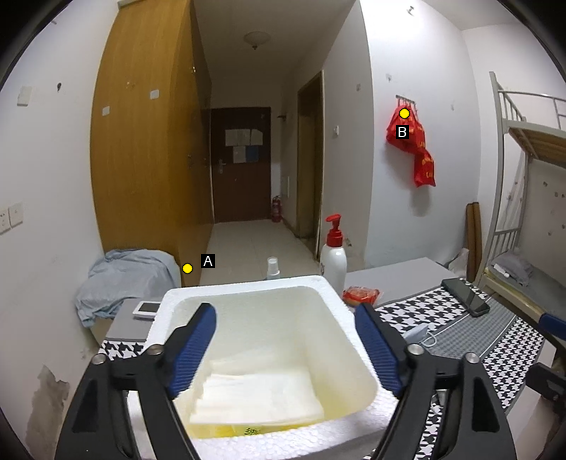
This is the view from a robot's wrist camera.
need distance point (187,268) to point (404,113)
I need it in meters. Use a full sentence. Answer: Point (404,113) lies at a distance from point (187,268) of about 1.92 metres.
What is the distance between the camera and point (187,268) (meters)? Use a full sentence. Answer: Point (187,268) sits 1.51 metres from the camera.
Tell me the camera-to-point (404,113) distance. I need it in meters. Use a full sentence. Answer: The depth of point (404,113) is 1.11 metres.
